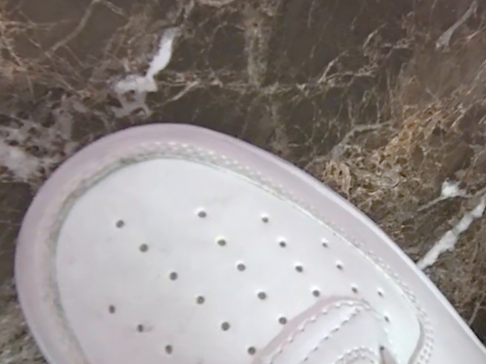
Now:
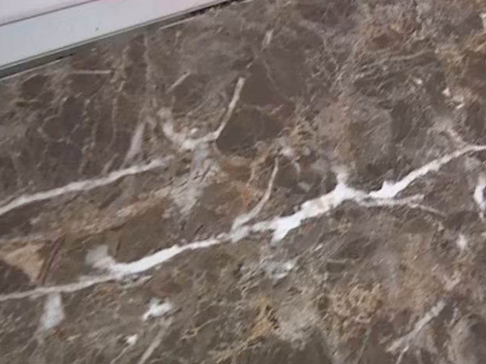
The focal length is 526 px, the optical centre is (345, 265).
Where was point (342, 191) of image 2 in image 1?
out of view
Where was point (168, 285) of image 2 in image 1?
out of view
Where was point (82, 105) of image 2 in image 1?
out of view
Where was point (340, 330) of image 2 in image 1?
out of view
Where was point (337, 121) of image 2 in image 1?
out of view
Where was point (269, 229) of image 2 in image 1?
out of view
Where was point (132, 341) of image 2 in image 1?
out of view
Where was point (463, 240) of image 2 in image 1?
out of view
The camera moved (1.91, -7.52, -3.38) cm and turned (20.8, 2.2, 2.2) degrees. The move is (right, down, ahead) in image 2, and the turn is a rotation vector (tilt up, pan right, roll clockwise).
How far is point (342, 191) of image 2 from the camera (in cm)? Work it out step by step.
In image 1: out of view, so can't triangulate
Estimated depth ~ 29.6 cm
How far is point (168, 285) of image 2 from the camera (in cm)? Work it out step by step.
In image 1: out of view, so can't triangulate
Estimated depth ~ 24.3 cm
